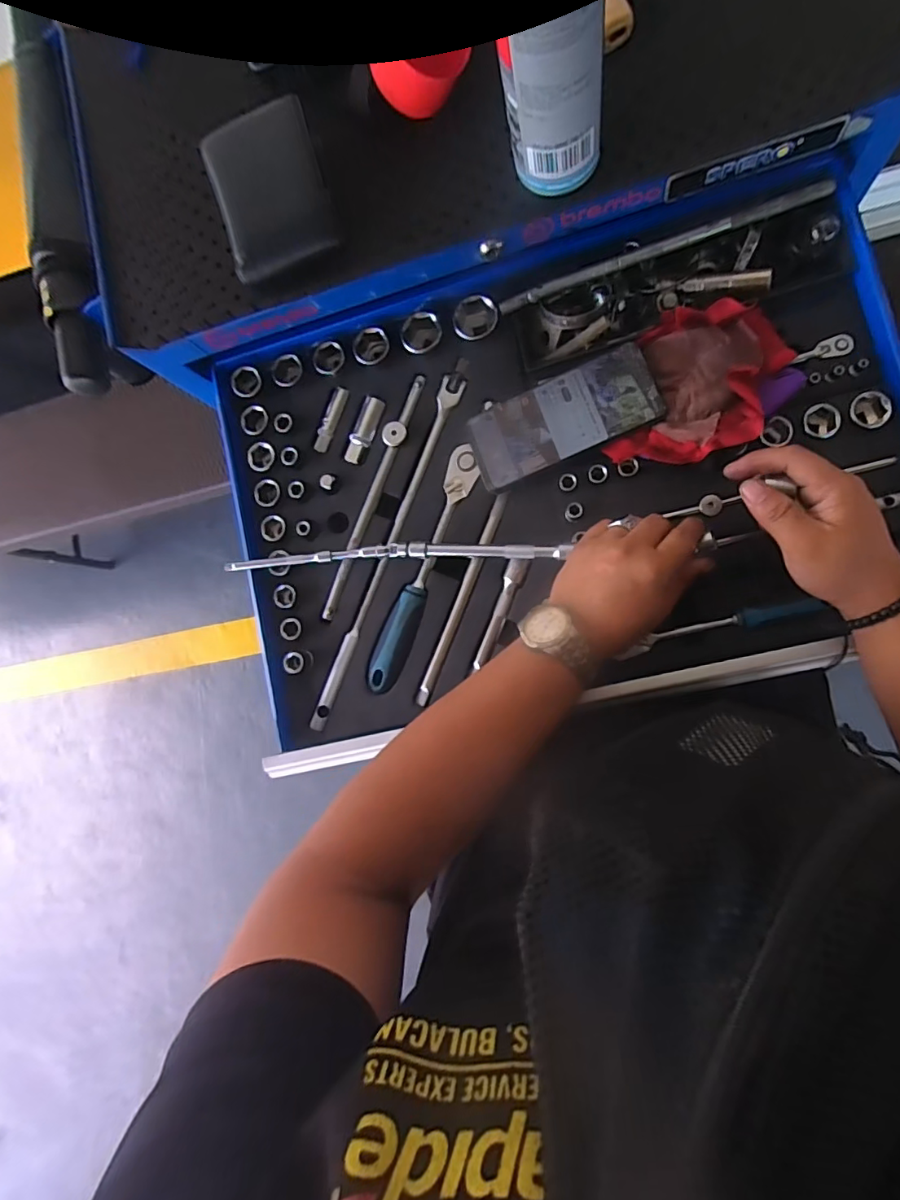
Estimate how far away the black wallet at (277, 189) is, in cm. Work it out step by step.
Opposite edges: (245, 113), (293, 268)
Actual span across the line of sight ≈ 12.9 cm
Span in the image = sqrt((293 - 245)^2 + (268 - 113)^2) = 162 px
Focal length ≈ 520 px
Distance from the camera = focal length * actual span / span in the image = 520 * 12.9 / 162 = 41.4 cm
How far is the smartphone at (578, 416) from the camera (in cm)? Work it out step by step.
Opposite edges: (474, 457), (652, 377)
Actual span across the line of sight ≈ 17.1 cm
Span in the image = sqrt((652 - 474)^2 + (457 - 377)^2) = 195 px
Distance from the camera = focal length * actual span / span in the image = 520 * 17.1 / 195 = 45.6 cm
